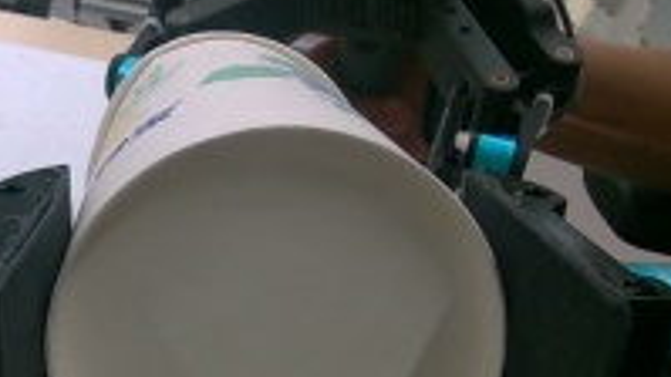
**Question:** Compare pixel (8,15) with the cup at (278,331): which one is closer to the camera?
**Answer:** That's the cup at (278,331).

**Question:** Compare pixel (638,223) with pixel (89,15): which one is closer to the camera?
**Answer:** That's pixel (638,223).

**Question:** Compare pixel (649,196) with pixel (325,368): which one is closer to the camera?
**Answer:** That's pixel (325,368).

**Question:** Compare pixel (332,153) with pixel (379,55): which one is closer to the camera?
**Answer:** That's pixel (332,153).

**Question:** Calculate the distance from pixel (379,55) to the cup at (278,331).
**Answer:** roughly 185 mm

